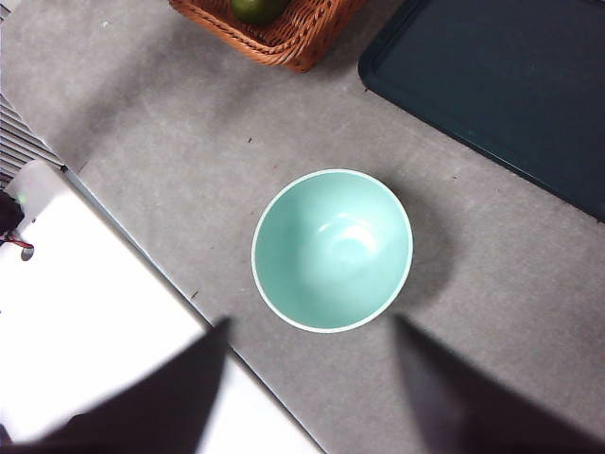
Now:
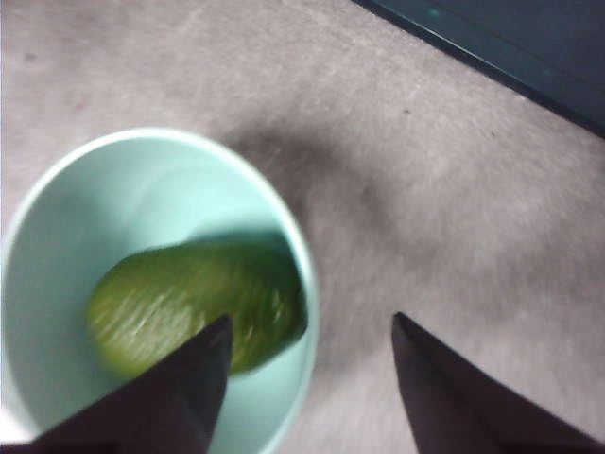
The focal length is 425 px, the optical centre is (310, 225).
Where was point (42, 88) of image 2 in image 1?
[255, 155]
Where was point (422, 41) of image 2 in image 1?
[464, 145]
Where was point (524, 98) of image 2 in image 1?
[515, 174]
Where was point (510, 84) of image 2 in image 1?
[509, 168]
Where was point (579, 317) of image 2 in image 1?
[543, 281]
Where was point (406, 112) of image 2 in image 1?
[454, 177]
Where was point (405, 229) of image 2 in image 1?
[451, 234]
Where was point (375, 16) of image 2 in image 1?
[440, 132]
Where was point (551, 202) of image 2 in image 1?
[528, 224]
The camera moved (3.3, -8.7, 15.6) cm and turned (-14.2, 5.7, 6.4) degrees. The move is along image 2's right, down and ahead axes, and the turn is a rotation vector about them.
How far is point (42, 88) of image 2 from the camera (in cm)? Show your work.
Same point in image 1: (255, 155)
Lens distortion: small
Without the rotation = (255, 155) rotated by (14.2, -5.7, -6.4) degrees = (191, 47)
Parallax in x = 191 − 42 = 149 px
Pixels from centre = 191 − 310 = -119 px
Depth = (focal length × move right − pixels from centre × move ahead) / parallax = (425 × 3.3 − (-119) × 15.6) / 149 = (1402.5 − (-1856.4)) / 149 = 3258.9 / 149 = 21.9 cm
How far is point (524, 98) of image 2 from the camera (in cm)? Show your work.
Same point in image 1: (515, 174)
Lens distortion: small
Without the rotation = (515, 174) rotated by (14.2, -5.7, -6.4) degrees = (464, 45)
Parallax in x = 464 − 524 = -60 px
Pixels from centre = 464 − 310 = 154 px
Depth = (focal length × move right − pixels from centre × move ahead) / parallax = (425 × 3.3 − 154 × 15.6) / (-60) = (1402.5 − 2402.4) / (-60) = -999.9 / (-60) = 16.7 cm
